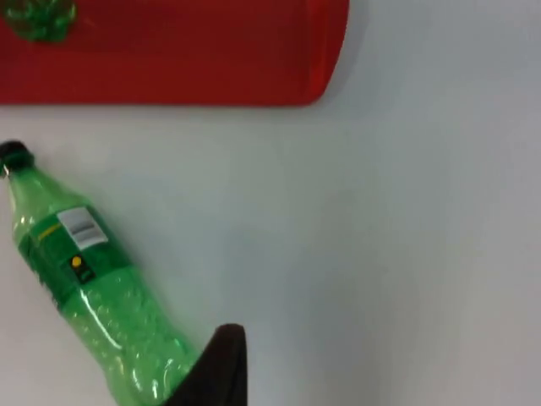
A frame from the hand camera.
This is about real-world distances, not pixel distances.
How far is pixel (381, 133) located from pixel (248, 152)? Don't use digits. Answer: One hundred fifteen millimetres
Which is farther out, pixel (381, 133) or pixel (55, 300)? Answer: Pixel (381, 133)
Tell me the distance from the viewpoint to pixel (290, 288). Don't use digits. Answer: Four hundred three millimetres
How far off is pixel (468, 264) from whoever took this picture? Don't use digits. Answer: Four hundred six millimetres
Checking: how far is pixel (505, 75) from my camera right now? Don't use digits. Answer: Four hundred sixty-one millimetres
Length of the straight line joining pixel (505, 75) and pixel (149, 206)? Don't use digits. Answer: Three hundred thirty-one millimetres
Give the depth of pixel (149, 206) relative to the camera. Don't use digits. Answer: Four hundred twenty-seven millimetres
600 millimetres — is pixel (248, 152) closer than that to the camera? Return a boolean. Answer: True
